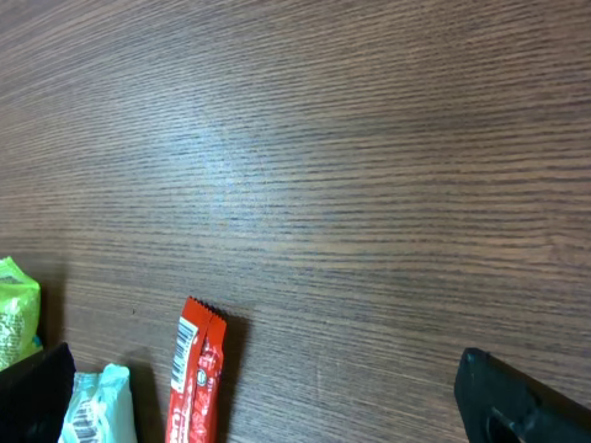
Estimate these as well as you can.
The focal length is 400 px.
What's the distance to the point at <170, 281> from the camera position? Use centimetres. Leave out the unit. 19.8
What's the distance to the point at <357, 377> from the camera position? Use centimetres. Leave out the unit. 15.8
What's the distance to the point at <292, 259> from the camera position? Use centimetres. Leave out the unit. 16.8
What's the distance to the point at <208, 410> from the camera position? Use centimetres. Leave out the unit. 17.7
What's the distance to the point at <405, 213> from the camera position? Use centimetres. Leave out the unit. 14.8
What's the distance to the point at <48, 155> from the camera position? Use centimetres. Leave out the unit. 23.8
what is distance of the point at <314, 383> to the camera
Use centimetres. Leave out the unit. 16.6
